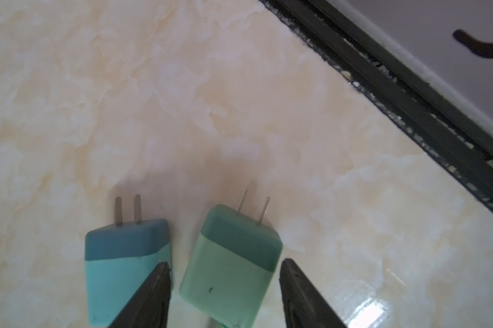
how far forward along the tool axis is the teal plug at pixel column 234, row 260 relative to the finger tips
A rough figure will do.
1 cm

